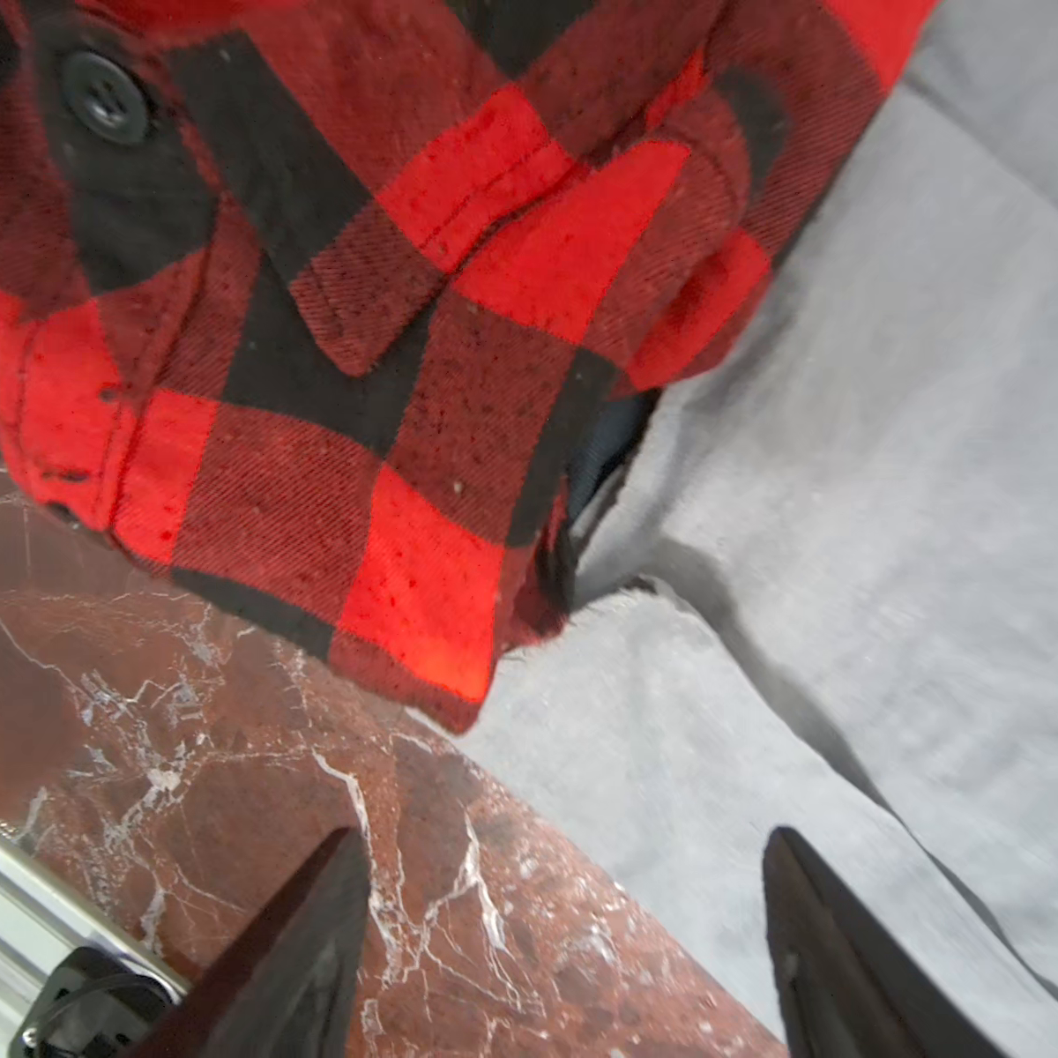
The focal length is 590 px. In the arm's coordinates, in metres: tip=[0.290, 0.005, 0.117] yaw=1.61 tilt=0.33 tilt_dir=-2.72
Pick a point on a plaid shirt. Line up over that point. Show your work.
Plaid shirt: at (278, 262)
Spot straight below the gripper: (595, 657)
Gap right in the image ≈ -0.058 m
Gap up in the image ≈ 0.094 m
Image right, in the arm's axes = (cos(yaw), sin(yaw)) = (cos(1.61), sin(1.61)) = (-0.039, 0.999)
Image up, in the arm's axes = (-sin(yaw), cos(yaw)) = (-0.999, -0.039)
Move = gap right × image right + gap up × image up = -0.058 × (-0.039, 0.999) + 0.094 × (-0.999, -0.039) = (-0.092, -0.062) m
Target = tip + move = (0.290, 0.005) + (-0.092, -0.062) = (0.198, -0.057) m
Length of the move = √((-0.092)² + (-0.062)²) = 0.111 m
Lined up before moving (within 0.02 m)? 0.111 ≥ 0.02, so no
